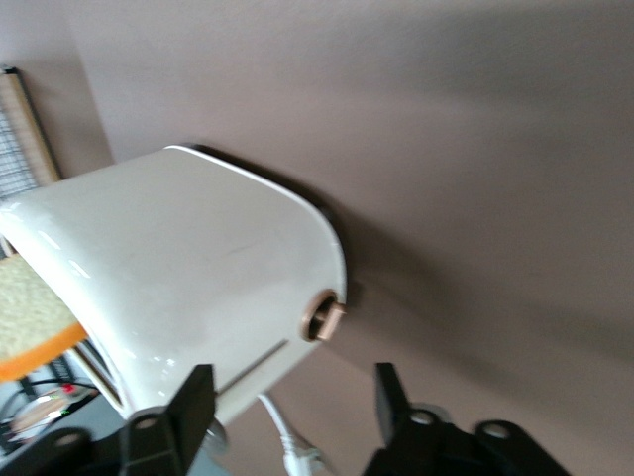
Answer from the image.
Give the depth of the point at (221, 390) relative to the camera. Roughly 21.1cm.
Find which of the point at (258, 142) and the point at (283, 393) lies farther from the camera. The point at (283, 393).
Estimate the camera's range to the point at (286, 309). Roughly 23.8cm.
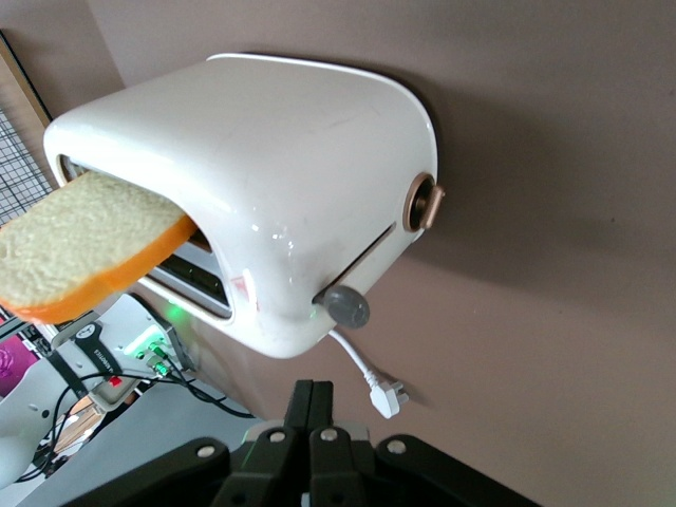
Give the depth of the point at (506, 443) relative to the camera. Roughly 42.1cm.
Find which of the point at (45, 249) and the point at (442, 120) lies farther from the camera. The point at (442, 120).
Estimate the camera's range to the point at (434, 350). Roughly 40.5cm.
